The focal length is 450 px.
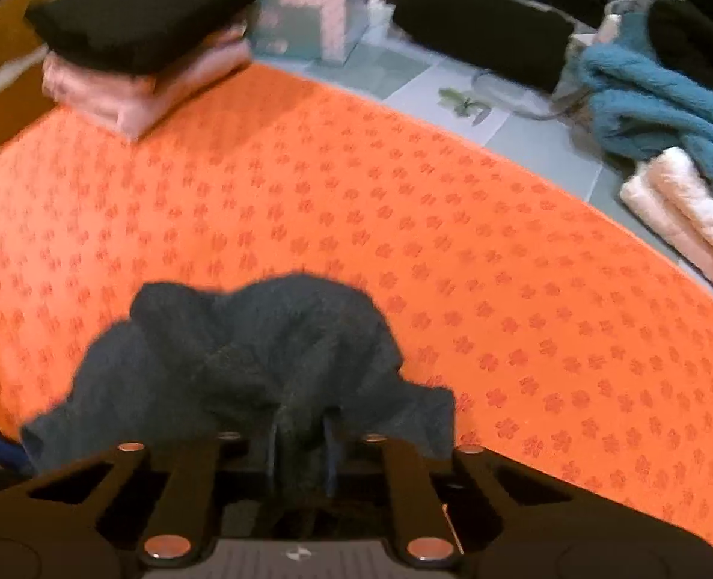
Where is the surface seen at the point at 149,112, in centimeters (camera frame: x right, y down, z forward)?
(-17.0, -15.2, 32.7)

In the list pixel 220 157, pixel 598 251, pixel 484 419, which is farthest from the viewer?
pixel 220 157

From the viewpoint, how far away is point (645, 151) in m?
0.30

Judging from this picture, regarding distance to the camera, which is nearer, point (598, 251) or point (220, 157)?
point (598, 251)

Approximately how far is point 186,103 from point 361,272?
9.75 inches

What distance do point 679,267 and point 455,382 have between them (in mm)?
226

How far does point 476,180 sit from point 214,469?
0.30 meters

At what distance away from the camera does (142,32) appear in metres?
0.27

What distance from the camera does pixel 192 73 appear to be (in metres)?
0.34

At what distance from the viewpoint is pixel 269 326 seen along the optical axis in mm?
182

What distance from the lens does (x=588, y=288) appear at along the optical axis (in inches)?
10.69

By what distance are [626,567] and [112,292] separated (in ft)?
0.93

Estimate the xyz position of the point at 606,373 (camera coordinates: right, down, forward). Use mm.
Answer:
(154, 48, 239)

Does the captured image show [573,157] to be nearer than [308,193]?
No

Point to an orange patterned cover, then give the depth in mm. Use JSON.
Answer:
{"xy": [372, 214], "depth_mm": 295}

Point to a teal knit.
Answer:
(685,118)

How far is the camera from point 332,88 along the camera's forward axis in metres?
0.38

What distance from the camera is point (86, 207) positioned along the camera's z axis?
11.50 inches

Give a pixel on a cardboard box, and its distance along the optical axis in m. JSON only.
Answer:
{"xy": [287, 6], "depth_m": 0.365}

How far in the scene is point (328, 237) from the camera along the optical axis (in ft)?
0.93
